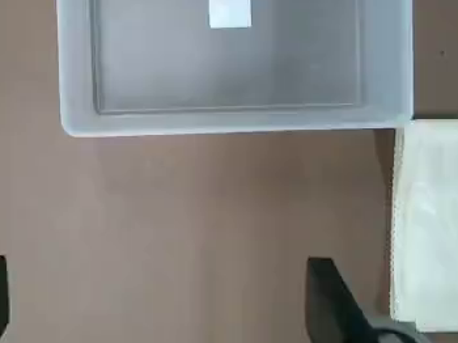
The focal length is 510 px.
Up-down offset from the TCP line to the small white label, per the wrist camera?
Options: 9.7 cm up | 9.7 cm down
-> 9.7 cm up
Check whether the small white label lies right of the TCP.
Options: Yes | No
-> Yes
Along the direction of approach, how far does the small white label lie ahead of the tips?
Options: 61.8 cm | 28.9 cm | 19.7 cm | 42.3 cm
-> 42.3 cm
